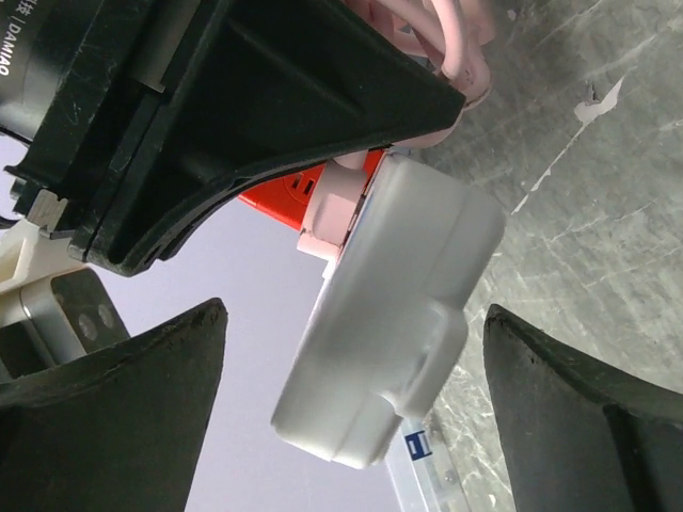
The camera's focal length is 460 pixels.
**Check if the point at <497, 101> is closer to camera than the point at <583, 67>. Reply YES or NO.**
NO

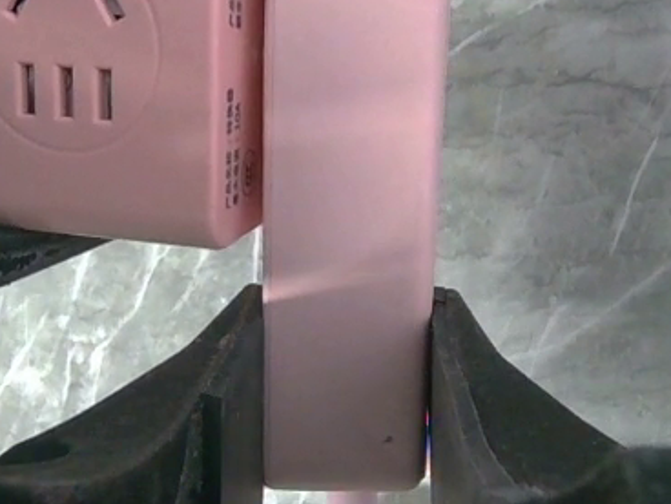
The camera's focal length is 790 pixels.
**Check if the point at <334, 178> is closer to camera than the point at <504, 320>. Reply YES or NO.**
YES

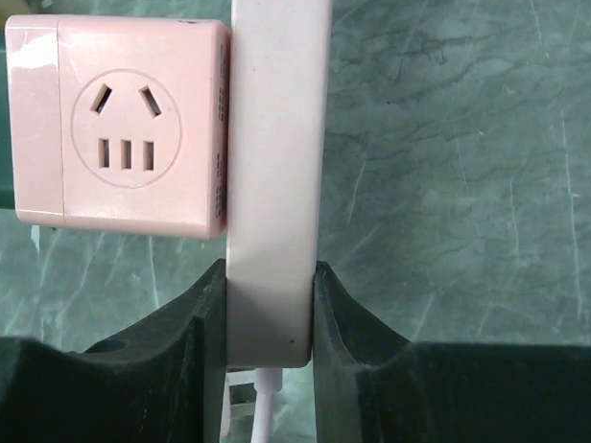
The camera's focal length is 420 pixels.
**Check if the point at <243, 213> is closer to camera than the point at <554, 182>. Reply YES or NO.**
YES

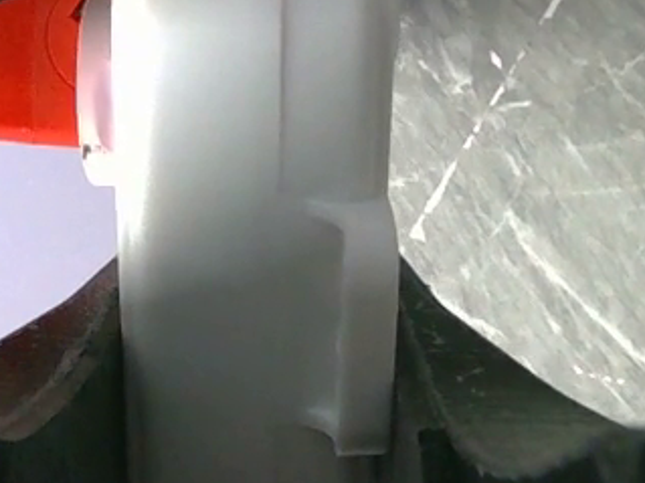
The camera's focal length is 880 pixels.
**Check if the point at <55, 354> is closer to camera than the point at <110, 209>. Reply YES or NO.**
YES

